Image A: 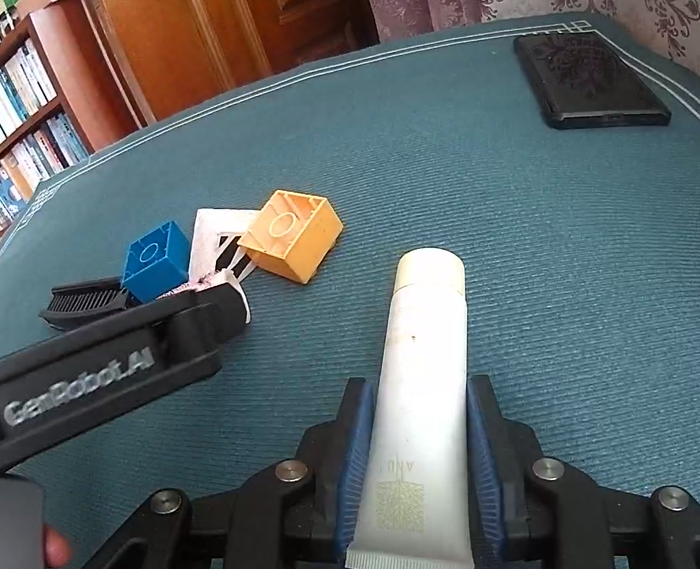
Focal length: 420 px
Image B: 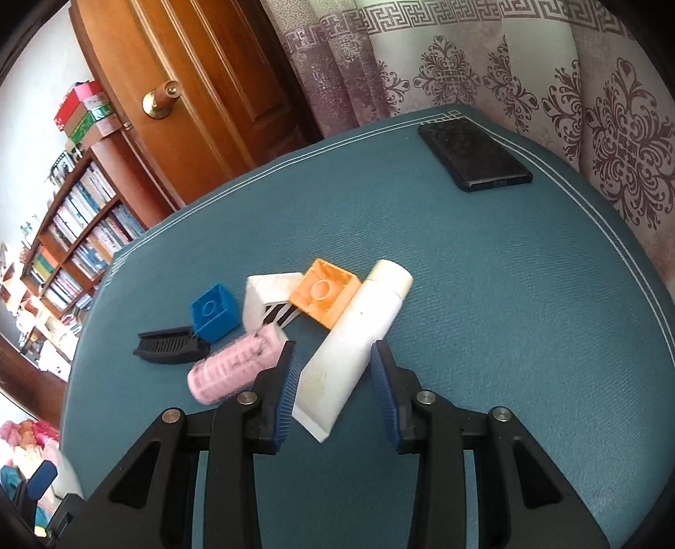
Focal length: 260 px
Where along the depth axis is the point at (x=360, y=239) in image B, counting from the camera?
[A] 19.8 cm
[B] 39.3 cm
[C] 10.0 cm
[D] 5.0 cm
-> A
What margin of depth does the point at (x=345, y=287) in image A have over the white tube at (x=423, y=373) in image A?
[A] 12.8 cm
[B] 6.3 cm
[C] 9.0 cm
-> B
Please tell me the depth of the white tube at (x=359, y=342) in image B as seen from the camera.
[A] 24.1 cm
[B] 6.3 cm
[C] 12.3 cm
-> C
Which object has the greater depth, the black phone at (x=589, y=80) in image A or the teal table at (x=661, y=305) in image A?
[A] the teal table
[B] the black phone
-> B
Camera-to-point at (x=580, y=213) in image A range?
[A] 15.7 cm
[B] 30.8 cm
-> A
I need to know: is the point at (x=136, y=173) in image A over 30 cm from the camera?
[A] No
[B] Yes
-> B
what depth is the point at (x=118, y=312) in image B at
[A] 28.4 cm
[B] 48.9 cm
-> A
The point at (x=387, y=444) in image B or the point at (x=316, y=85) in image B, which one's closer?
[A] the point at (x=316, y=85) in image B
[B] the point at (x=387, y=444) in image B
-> B
